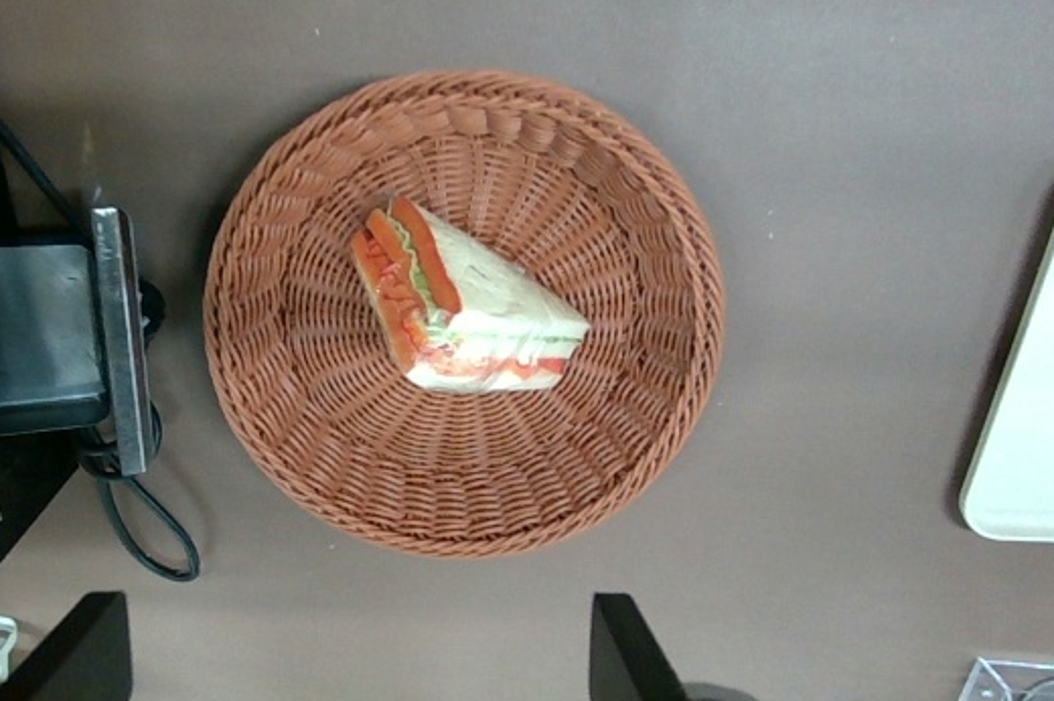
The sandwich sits 0.355 meters from the camera.
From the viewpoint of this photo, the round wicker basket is 0.449 meters away.
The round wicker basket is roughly 0.290 meters across.
